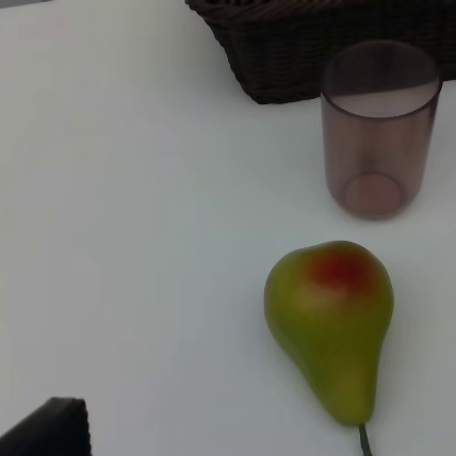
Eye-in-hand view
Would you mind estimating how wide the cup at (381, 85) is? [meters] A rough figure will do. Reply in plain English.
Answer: A gripper closing on the cup at (381, 85) needs an opening of about 0.06 meters.
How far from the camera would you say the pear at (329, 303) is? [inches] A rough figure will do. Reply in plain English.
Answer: The camera sees the pear at (329, 303) at a depth of 13 inches.
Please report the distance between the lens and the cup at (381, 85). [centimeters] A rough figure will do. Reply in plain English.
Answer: The range from the camera to the cup at (381, 85) is 39 centimeters.
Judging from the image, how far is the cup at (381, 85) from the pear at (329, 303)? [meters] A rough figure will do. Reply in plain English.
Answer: A straight line from the cup at (381, 85) to the pear at (329, 303) would be 0.14 meters long.
